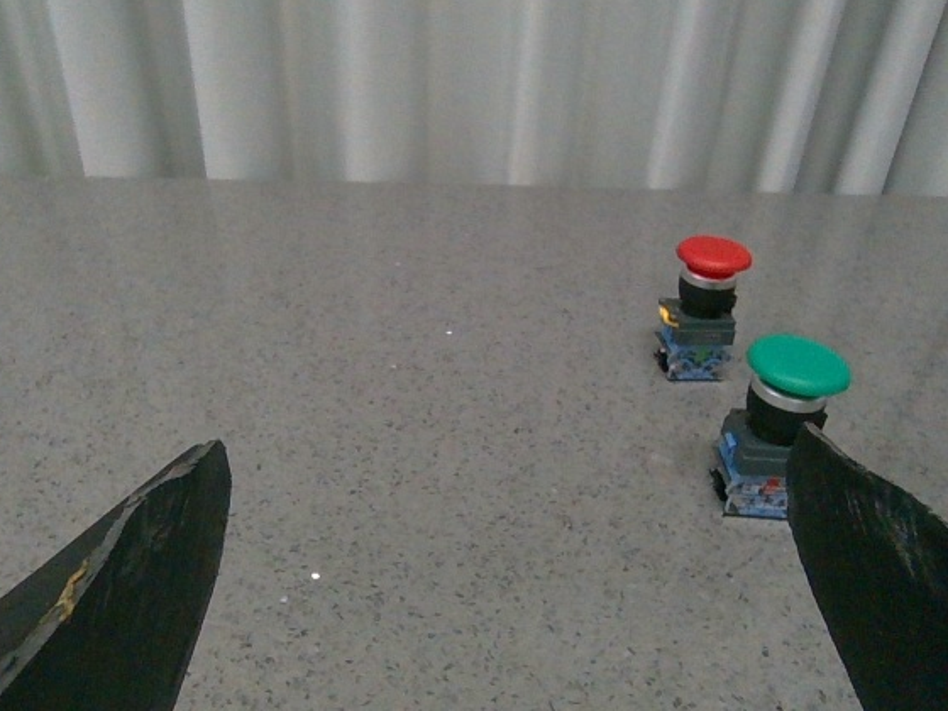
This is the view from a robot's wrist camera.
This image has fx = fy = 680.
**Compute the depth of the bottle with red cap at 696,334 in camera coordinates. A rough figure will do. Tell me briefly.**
Approximately 364 millimetres.

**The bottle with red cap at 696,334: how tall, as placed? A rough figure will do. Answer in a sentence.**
It's 75 millimetres tall.

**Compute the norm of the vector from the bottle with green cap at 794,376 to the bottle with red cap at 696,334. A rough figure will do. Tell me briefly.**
Looks like 107 millimetres.

